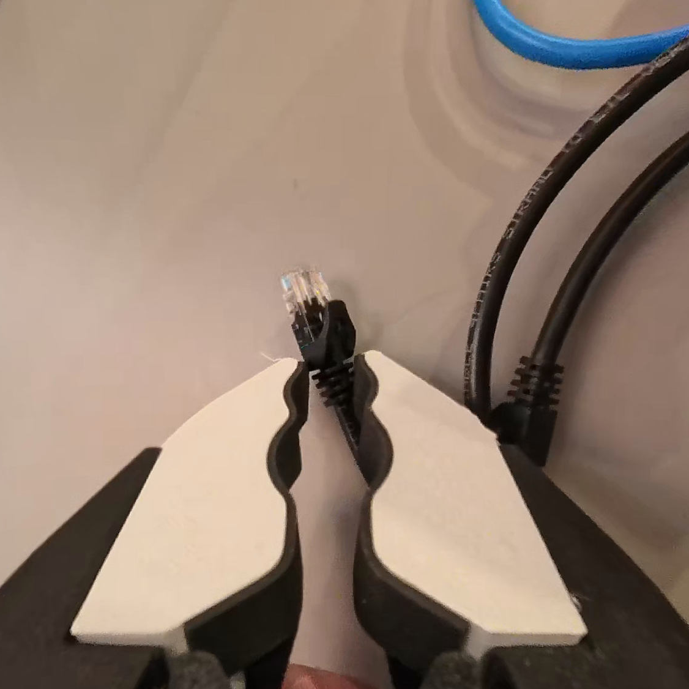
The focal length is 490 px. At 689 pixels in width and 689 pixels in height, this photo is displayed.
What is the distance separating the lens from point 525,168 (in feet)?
0.469

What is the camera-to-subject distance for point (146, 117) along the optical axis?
0.621 feet

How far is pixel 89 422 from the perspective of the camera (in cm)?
17.4

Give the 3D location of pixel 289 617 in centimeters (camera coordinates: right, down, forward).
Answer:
(-0.8, 4.2, 6.9)

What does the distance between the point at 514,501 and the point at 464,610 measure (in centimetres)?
2.4

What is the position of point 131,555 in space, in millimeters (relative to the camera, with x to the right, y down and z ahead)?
(-31, 32, 68)

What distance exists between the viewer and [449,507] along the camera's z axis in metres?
0.078

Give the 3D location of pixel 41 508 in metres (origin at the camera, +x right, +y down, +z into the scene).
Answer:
(-0.113, 0.062, 0.174)

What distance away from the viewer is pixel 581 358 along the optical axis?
129 millimetres

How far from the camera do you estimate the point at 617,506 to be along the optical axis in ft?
0.394

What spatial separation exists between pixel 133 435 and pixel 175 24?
0.149 m

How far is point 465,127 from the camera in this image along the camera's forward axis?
151mm

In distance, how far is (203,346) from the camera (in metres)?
0.165

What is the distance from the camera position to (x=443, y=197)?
0.488 feet
